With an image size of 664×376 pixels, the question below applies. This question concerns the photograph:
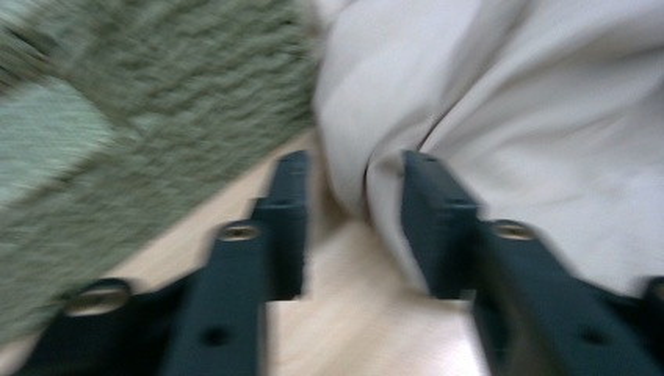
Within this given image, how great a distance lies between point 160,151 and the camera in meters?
0.143

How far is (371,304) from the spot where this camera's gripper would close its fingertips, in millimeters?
73

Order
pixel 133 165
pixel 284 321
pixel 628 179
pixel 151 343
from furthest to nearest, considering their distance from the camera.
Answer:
pixel 628 179
pixel 284 321
pixel 133 165
pixel 151 343

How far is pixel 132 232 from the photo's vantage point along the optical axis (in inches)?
6.50

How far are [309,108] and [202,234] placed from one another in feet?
0.296

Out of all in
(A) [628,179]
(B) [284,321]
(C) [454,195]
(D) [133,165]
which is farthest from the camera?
(A) [628,179]

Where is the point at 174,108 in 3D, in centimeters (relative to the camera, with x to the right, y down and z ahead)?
(-6.3, -3.2, 13.6)

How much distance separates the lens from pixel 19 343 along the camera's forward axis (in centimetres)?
16.5

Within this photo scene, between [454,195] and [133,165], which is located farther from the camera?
[133,165]

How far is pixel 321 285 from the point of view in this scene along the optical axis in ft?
0.544

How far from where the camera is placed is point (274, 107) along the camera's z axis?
0.174 m

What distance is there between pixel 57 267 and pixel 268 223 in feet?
0.424

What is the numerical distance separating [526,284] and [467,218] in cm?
2.2

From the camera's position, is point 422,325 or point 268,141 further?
point 268,141

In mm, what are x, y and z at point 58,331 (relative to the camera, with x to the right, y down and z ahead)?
(-44, 23, 55)

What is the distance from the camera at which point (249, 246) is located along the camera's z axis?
0.236ft

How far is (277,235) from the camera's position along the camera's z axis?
8.3 centimetres

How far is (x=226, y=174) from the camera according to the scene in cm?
18.5

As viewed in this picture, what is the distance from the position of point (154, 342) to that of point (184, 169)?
4.43 inches

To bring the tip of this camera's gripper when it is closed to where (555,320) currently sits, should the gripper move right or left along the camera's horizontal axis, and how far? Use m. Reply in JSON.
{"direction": "right", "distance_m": 0.025}

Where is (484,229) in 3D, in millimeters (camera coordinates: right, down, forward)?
(35, 9, 77)

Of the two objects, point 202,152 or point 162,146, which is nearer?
point 162,146

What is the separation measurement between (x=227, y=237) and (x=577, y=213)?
17.8 cm

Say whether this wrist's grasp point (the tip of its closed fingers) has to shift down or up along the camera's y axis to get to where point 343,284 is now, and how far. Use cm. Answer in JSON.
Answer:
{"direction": "down", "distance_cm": 4.5}

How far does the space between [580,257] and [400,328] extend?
3.75 inches

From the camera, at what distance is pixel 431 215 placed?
8.4 cm

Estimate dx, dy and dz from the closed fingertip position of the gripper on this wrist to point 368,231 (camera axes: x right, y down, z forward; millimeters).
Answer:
(9, 20, 65)
